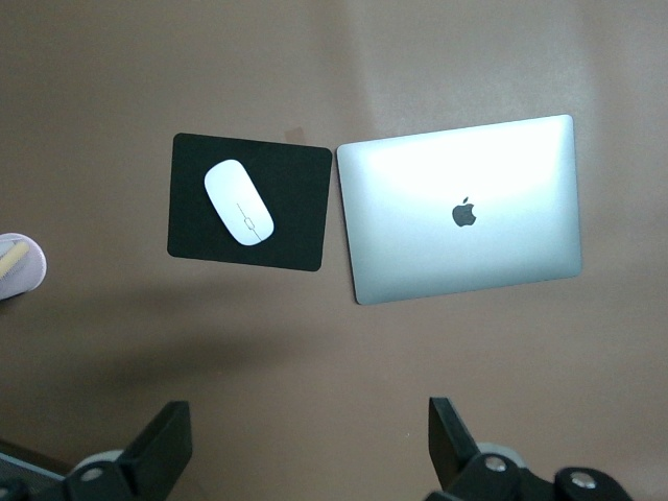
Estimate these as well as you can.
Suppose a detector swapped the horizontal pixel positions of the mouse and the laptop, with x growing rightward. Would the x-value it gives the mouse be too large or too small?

too large

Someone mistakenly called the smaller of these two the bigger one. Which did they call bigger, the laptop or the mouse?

the mouse

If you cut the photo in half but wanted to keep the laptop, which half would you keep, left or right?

right

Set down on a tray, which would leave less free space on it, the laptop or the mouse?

the laptop

